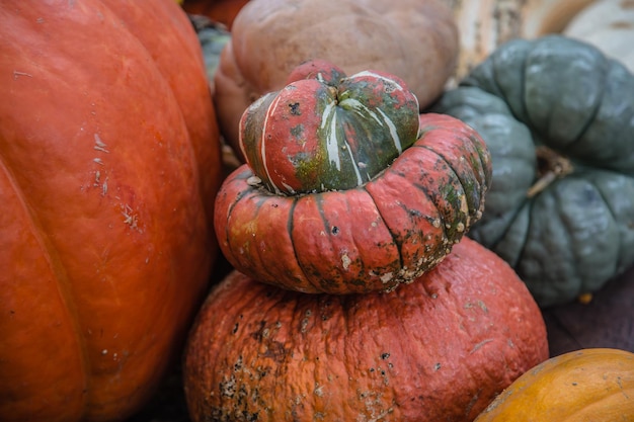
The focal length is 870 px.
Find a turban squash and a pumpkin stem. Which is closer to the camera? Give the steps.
Turban squash: at (344, 196), depth ~ 60.4 cm
Pumpkin stem: at (548, 169), depth ~ 88.5 cm
Compare the depths: 60.4 < 88.5
Answer: turban squash
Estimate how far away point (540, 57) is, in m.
0.870
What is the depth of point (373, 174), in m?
0.625
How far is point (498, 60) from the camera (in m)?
0.911
